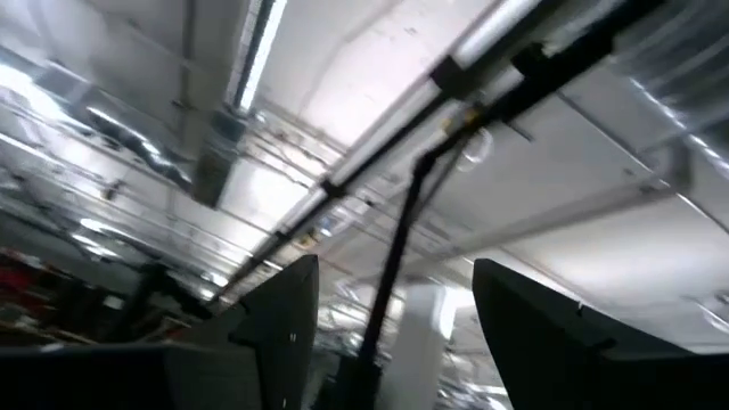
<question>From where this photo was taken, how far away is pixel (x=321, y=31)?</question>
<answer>Approx. 845 mm</answer>
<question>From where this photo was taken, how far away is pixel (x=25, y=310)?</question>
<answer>Approx. 2761 mm</answer>
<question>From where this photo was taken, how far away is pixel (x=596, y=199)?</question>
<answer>Approx. 989 mm</answer>
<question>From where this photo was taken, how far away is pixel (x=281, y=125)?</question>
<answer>Approx. 1171 mm</answer>
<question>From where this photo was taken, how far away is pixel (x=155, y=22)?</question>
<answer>Approx. 997 mm</answer>
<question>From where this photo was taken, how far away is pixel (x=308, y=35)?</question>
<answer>Approx. 869 mm</answer>
